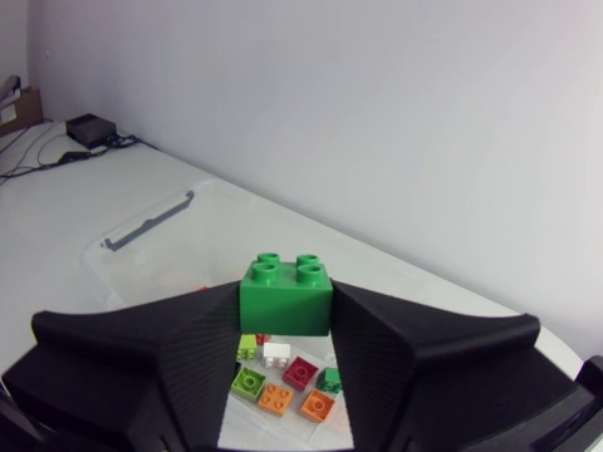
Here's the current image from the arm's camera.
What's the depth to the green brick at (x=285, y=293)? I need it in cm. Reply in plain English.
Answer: About 9.0 centimetres.
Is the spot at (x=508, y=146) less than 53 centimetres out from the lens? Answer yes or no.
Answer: Yes.
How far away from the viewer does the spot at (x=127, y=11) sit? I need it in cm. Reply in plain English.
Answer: The depth is 54.6 centimetres.
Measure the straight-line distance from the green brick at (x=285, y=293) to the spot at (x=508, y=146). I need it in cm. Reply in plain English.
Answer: It comes to 46.0 centimetres.
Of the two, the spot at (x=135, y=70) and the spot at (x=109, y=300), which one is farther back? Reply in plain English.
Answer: It's the spot at (x=135, y=70).
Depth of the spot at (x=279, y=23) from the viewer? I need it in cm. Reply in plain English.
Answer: 43.0 centimetres.
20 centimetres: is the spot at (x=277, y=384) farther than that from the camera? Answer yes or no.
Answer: Yes.
